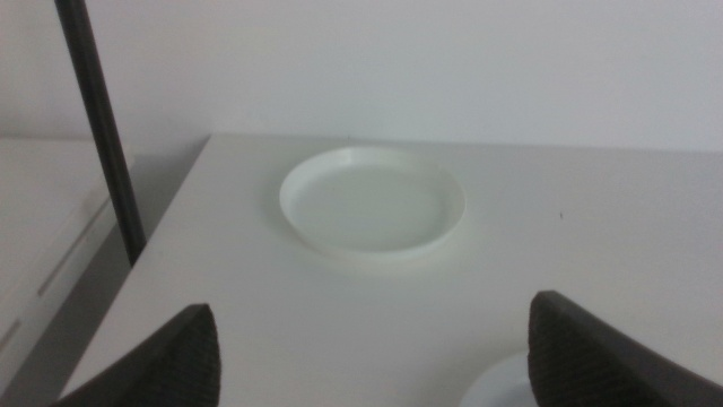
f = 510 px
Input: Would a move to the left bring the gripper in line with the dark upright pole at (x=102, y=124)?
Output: Yep
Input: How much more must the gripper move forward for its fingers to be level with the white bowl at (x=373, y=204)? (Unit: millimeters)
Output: 398 millimeters
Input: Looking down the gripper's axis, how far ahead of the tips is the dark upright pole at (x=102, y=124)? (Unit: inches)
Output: 11.7 inches
